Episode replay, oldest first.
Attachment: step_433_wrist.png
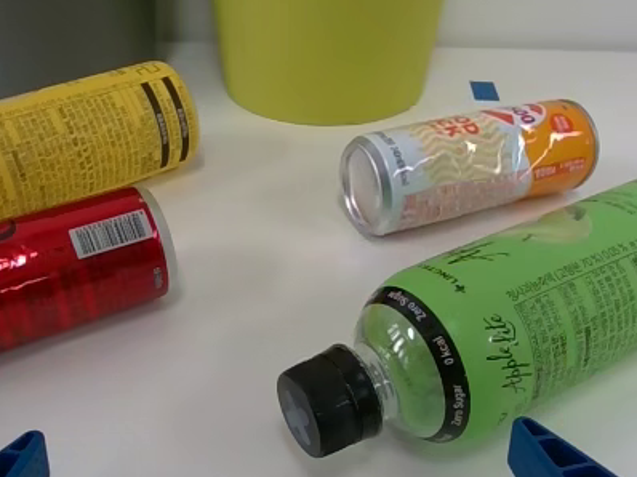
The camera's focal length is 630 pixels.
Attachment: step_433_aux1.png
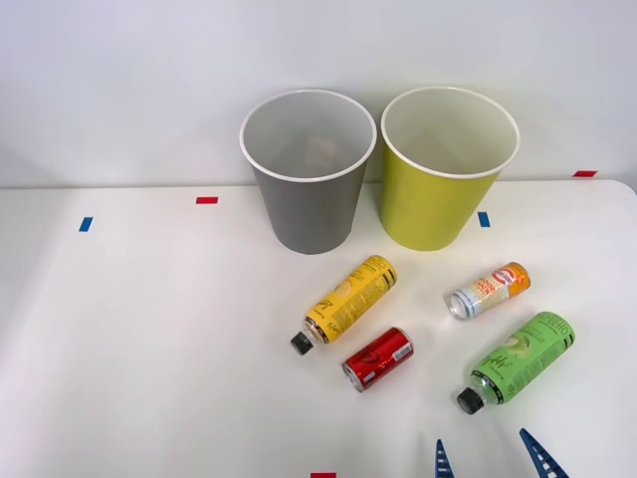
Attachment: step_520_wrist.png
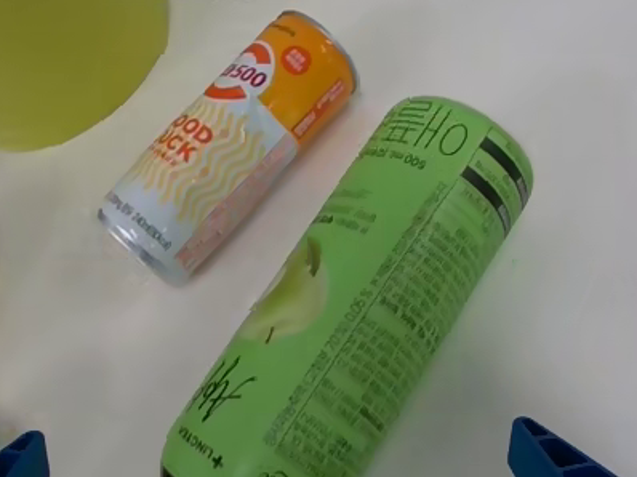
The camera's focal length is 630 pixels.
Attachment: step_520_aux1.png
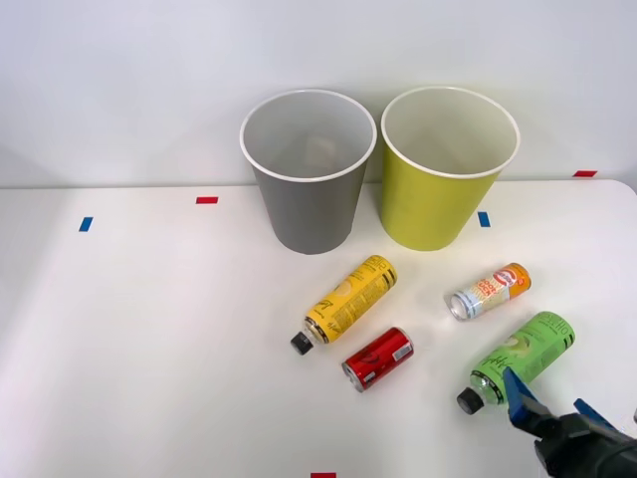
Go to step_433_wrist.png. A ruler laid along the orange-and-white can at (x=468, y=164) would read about fourteen centimetres.
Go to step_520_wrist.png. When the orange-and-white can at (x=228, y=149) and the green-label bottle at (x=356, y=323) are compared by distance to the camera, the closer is the green-label bottle.
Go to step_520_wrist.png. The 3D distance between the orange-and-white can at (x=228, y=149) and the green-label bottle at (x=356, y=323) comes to eleven centimetres.
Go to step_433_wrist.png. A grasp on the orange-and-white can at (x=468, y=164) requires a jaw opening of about five centimetres.
